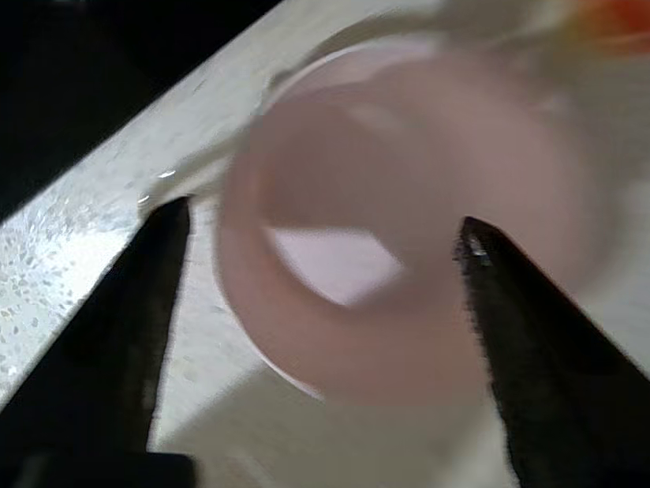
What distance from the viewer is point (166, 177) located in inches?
8.05

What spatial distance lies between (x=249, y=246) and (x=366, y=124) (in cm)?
6.9

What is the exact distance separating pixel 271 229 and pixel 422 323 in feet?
0.249

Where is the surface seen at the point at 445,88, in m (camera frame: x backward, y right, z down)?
(-0.213, 0.048, -0.063)

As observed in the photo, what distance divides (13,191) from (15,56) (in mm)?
52

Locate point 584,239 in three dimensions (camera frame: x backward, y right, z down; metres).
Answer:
(-0.238, 0.114, -0.002)

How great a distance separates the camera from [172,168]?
204 mm

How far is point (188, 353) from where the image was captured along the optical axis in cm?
22.3

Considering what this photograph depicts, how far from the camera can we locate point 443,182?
0.213 meters

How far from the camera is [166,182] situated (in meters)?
0.205

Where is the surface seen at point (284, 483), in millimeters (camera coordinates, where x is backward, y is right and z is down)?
(-241, -19, 113)

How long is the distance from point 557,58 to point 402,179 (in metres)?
0.081

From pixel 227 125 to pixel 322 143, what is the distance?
3.9 centimetres

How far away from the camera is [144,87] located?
195mm

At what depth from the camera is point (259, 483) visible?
0.785 feet

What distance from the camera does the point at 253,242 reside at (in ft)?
0.704

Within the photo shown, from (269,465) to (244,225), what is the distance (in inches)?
4.50

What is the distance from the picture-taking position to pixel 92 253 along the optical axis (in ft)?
0.678
